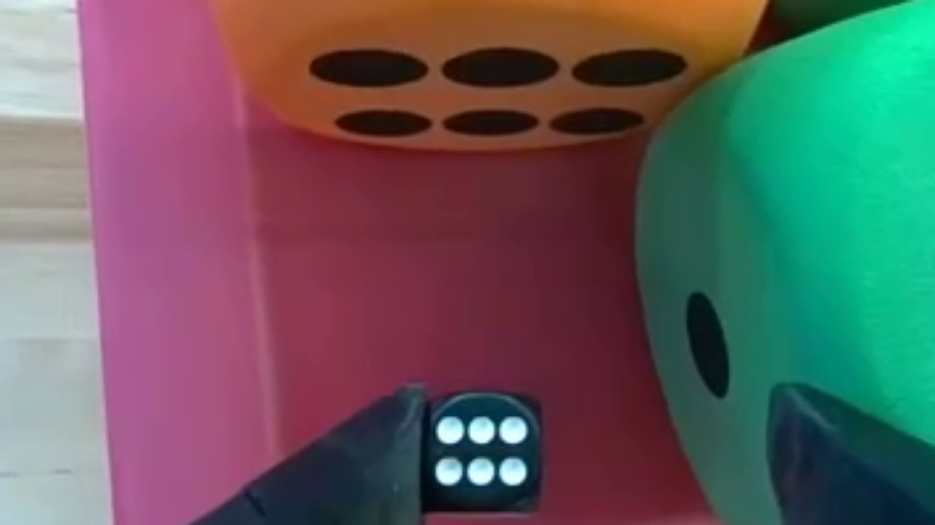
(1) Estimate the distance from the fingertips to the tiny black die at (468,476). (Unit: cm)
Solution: Roughly 2.0 centimetres.
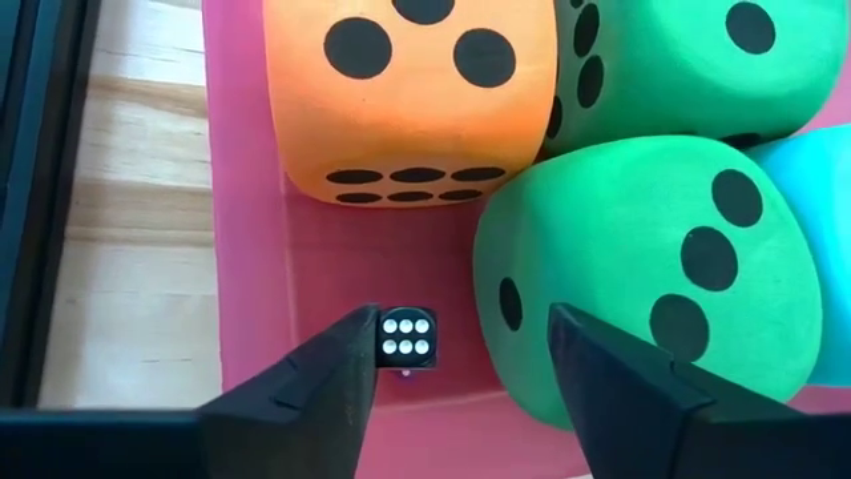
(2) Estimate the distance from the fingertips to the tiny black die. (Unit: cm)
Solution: Roughly 1.8 centimetres.
